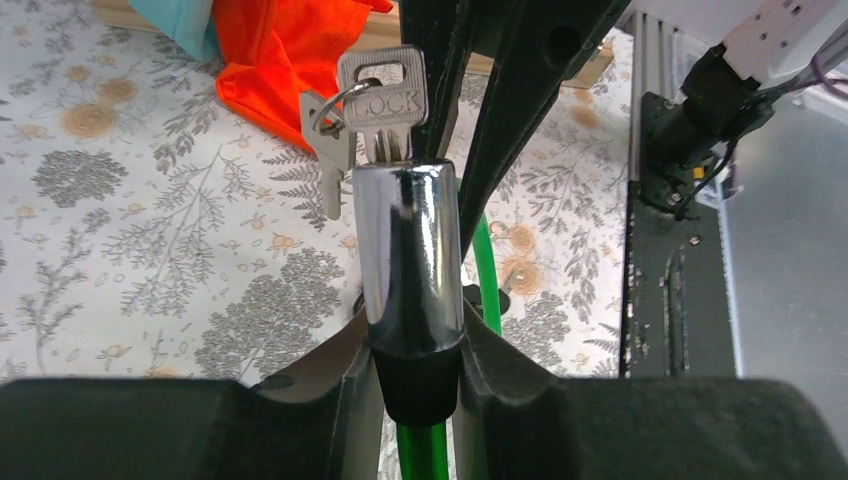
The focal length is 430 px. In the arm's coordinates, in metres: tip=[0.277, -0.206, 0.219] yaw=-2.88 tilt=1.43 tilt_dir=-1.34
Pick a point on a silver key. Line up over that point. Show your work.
Silver key: at (381, 100)
Going straight down, the gripper lands at: (362, 411)
Error right in the image ~ -0.024 m, after correcting for the viewing angle (in raw pixels, the point is right of the landing spot)
Error up in the image ~ 0.011 m
Image right, in the arm's axes = (cos(yaw), sin(yaw)) = (cos(-2.88), sin(-2.88)) = (-0.966, -0.259)
Image up, in the arm's axes = (-sin(yaw), cos(yaw)) = (0.259, -0.966)
Move = error right * image right + error up * image up = -0.024 * (-0.966, -0.259) + 0.011 * (0.259, -0.966) = (0.026, -0.004) m
Goal = tip + move = (0.277, -0.206) + (0.026, -0.004) = (0.303, -0.210) m
Distance to move = sqrt(0.026**2 + (-0.004)**2) = 0.026 m
Lined up already (within 0.02 m)? 0.026 >= 0.02, so no
